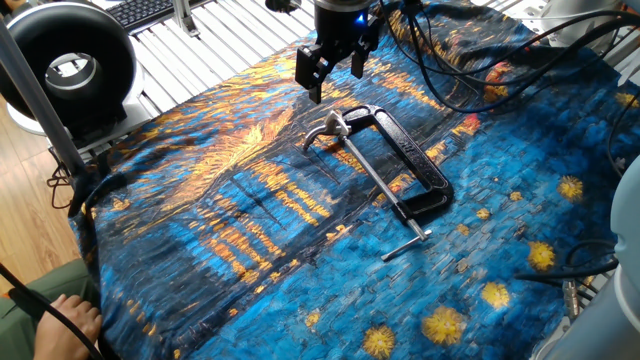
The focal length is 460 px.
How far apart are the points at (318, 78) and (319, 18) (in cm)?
8.8
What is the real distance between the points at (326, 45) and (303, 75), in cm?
5.7
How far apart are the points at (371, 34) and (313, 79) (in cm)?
11.8
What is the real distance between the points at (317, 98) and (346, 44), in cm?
9.2
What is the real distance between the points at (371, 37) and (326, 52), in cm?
9.5
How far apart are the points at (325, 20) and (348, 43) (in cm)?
6.8
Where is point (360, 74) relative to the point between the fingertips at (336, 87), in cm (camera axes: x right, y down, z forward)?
3.9, -2.2, 0.5
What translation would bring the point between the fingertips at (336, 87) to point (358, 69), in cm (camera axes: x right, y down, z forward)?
3.6, -3.0, 0.2
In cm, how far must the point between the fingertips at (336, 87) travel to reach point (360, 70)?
4.8
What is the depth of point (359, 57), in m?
0.737
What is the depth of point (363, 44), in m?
0.738
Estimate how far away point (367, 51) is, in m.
0.734
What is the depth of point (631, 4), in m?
0.368
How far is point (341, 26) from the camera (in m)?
0.623
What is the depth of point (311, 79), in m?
0.675
